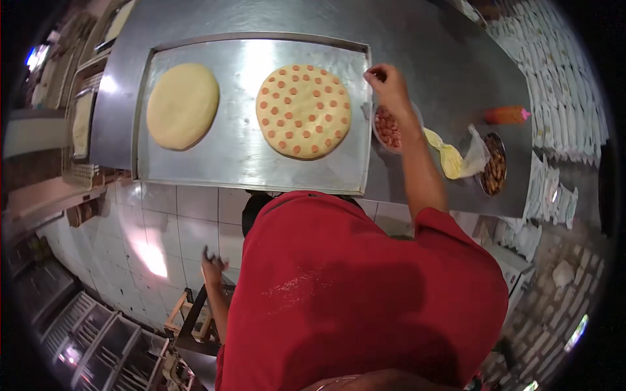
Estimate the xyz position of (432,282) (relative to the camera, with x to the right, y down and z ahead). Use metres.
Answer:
(0.124, 0.091, 0.155)

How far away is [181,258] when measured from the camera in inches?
56.44

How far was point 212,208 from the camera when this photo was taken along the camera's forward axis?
1.367m

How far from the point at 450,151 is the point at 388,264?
0.566m

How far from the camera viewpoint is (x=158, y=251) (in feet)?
4.564

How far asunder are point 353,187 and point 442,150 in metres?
0.341

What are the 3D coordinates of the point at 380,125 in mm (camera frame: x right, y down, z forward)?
(201, -180, 509)

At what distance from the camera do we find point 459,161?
1.769 feet

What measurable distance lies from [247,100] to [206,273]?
52.9cm

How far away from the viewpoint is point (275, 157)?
51.1cm

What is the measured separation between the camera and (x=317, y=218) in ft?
1.088

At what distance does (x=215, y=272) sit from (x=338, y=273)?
50.8 cm

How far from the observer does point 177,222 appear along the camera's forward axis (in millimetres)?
1358

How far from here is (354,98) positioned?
0.507 m

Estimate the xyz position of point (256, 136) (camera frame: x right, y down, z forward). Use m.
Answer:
(-0.133, -0.140, 0.498)

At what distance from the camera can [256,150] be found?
0.505 m
